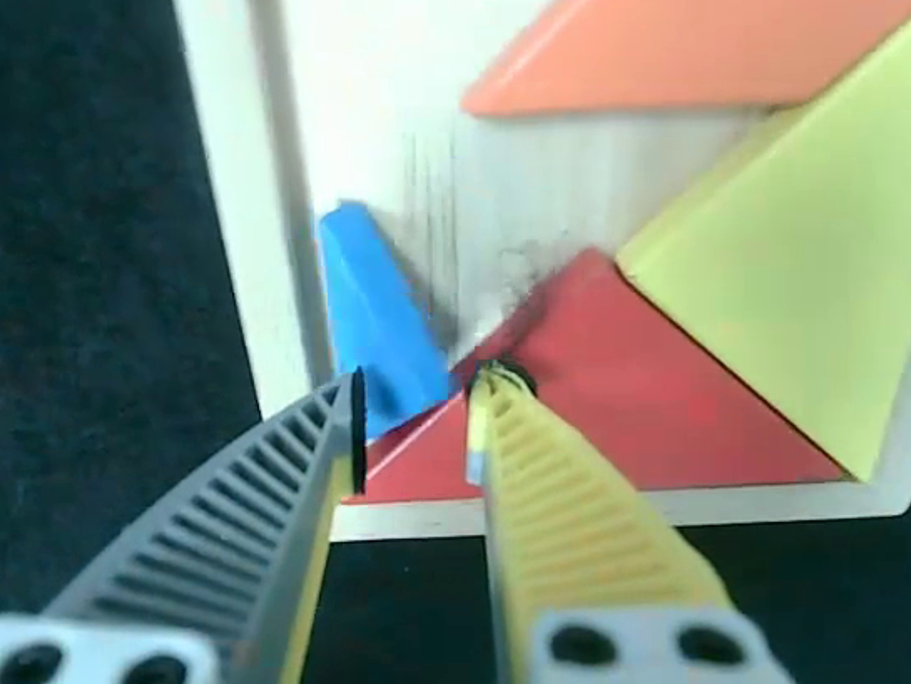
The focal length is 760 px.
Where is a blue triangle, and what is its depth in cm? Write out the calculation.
Position in the image: (381, 335)
Endpoints: (323, 218), (414, 414)
Apparent span = √((414 − 323)² + (414 − 218)²) = 216 px
Physical span ≈ 3.5 cm
Depth = focal length × physical span ÷ apparent span = 760 × 3.5 ÷ 216 = 12.3 cm
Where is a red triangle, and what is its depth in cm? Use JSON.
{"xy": [679, 425], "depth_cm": 13.5}
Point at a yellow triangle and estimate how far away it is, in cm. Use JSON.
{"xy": [794, 263], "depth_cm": 11.9}
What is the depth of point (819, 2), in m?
0.099
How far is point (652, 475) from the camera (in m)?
0.141
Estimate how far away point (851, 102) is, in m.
0.106
